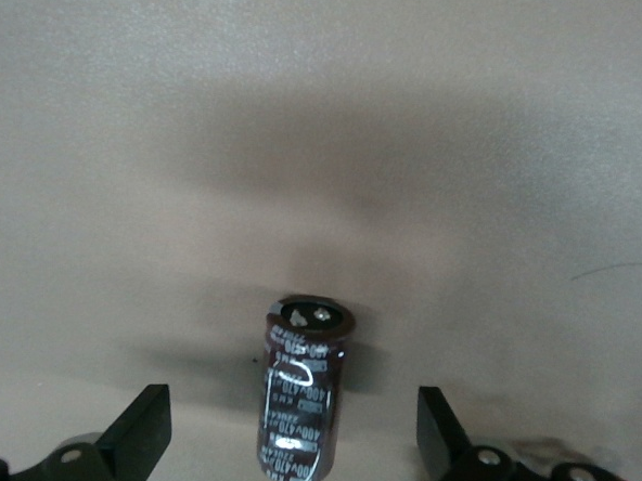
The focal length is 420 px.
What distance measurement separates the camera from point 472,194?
0.467ft

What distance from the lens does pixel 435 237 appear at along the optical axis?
14.7 centimetres

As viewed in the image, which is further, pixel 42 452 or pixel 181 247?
pixel 42 452

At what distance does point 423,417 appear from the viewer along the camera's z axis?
0.453 ft

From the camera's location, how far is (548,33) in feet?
0.418

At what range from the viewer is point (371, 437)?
17.4 cm

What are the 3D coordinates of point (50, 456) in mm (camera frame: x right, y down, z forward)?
(-67, 54, 102)

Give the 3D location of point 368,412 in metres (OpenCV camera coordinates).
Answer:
(0.019, 0.070, 0.170)

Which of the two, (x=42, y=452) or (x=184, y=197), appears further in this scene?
(x=42, y=452)

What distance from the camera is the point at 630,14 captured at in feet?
0.412

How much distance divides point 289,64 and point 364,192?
47 millimetres

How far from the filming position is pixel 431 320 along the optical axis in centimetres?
15.7

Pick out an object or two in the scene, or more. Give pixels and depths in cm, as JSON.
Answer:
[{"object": "electrolytic capacitor", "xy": [303, 390], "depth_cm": 13.5}]

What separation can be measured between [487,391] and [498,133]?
0.100m

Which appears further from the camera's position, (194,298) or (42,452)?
(42,452)

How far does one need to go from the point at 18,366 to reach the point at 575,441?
0.755 ft

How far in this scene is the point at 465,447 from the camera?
0.112 metres

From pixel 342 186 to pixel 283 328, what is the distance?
51 mm
